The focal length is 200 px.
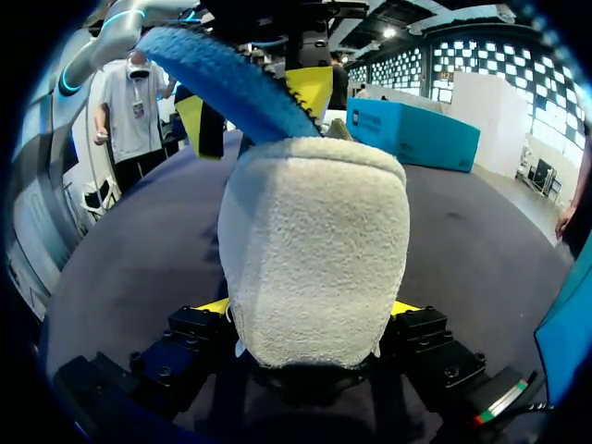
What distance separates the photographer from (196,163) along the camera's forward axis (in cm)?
41.6

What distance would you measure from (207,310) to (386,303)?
0.077 metres

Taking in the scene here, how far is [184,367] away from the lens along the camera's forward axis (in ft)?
0.140

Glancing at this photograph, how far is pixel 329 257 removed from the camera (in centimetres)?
5.8

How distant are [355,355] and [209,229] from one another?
0.197 meters

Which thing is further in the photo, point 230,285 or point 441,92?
point 441,92

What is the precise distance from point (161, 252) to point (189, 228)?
0.047m

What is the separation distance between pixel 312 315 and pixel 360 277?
0.020 metres

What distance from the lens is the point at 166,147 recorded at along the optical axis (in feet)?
6.829

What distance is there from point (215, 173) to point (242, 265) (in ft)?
1.138

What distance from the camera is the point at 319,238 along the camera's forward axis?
0.057m

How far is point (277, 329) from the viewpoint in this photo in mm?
62

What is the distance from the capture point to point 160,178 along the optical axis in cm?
36.0

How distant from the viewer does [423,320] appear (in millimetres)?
65

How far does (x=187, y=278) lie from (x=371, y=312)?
0.514 ft

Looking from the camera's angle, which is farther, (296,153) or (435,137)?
(435,137)

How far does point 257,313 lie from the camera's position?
0.203ft

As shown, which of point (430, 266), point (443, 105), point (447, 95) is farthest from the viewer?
point (443, 105)

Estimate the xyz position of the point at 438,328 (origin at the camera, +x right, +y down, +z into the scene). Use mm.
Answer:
(56, 44, 62)

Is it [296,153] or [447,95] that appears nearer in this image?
[296,153]

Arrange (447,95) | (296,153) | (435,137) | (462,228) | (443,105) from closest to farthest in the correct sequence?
(296,153)
(462,228)
(435,137)
(447,95)
(443,105)

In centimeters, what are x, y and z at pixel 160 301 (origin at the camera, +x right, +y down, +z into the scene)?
(-12.9, 6.4, 12.4)

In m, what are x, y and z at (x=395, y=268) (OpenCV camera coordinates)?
(0.030, 0.014, 0.062)
